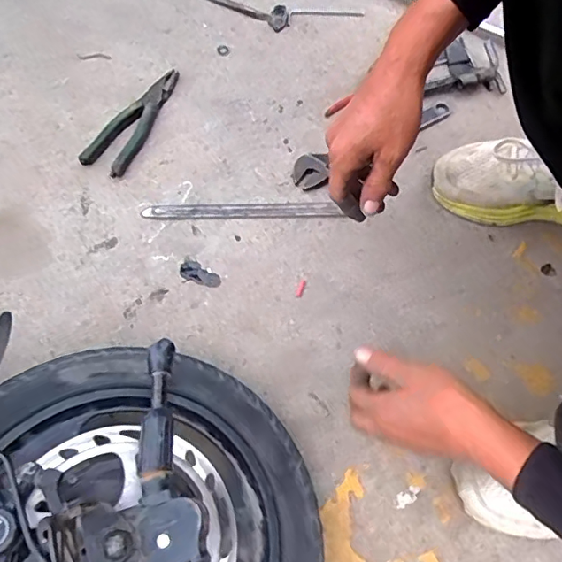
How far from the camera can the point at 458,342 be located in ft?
1.864

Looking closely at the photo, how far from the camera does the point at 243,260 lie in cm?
61.2

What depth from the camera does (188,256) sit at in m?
0.616

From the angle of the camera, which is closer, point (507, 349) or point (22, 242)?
point (507, 349)

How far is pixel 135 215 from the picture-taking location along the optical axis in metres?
0.638

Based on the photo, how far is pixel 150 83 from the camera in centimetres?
72.8

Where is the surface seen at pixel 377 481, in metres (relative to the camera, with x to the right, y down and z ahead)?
(0.101, 0.208, 0.516)

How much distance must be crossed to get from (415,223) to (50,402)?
454 mm

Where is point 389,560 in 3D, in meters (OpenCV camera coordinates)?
(0.107, 0.274, 0.487)

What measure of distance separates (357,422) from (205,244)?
11.34 inches

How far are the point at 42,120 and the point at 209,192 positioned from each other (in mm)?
258

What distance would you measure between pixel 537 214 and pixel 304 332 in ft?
1.063

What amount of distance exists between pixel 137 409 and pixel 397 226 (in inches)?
14.74

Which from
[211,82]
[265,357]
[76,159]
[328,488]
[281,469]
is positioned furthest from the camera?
[211,82]

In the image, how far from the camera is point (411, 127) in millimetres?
411

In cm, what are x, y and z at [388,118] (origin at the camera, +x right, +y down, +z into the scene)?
(8.9, -13.3, 40.3)

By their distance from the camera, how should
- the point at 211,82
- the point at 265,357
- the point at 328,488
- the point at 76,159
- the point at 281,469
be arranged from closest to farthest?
the point at 281,469
the point at 328,488
the point at 265,357
the point at 76,159
the point at 211,82

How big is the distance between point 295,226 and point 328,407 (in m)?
0.228

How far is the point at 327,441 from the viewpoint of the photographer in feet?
1.745

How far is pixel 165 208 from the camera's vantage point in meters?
0.639

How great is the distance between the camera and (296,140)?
0.682 metres

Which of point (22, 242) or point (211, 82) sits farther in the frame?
point (211, 82)
